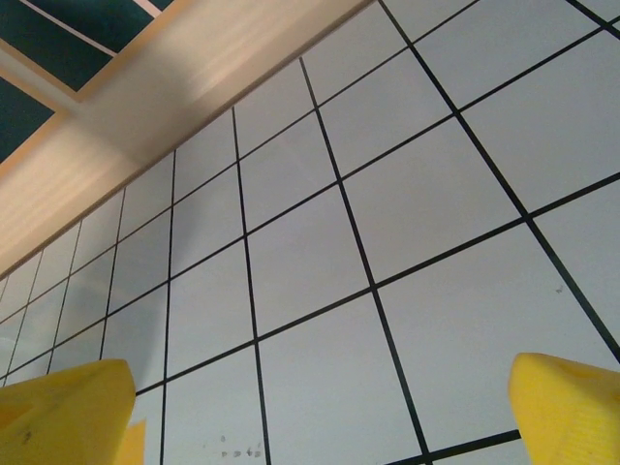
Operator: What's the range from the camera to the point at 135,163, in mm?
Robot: Looks like 541 mm.
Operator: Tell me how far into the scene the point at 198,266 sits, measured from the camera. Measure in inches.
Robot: Depth: 14 in.
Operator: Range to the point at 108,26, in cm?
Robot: It's roughly 41 cm from the lens.
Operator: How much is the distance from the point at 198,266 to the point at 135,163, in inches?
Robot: It comes to 10 in.
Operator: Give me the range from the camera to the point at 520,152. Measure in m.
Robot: 0.24 m or so.
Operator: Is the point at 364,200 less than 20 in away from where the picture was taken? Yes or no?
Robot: yes
